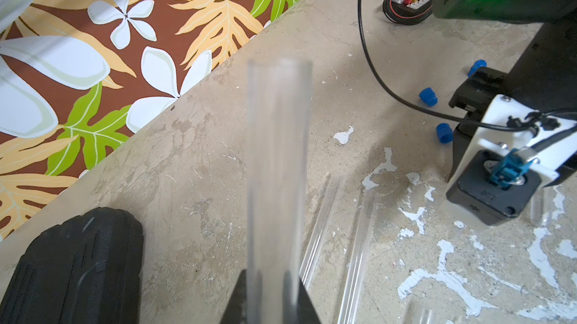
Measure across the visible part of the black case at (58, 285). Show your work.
Real size ≈ 14.8 cm
Edge pixels: (9, 282), (139, 291)
Size in pixels = √((139 - 9)² + (291 - 282)²) = 130 px
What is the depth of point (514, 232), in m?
0.22
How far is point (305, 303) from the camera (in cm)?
7.1
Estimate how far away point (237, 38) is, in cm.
53.0
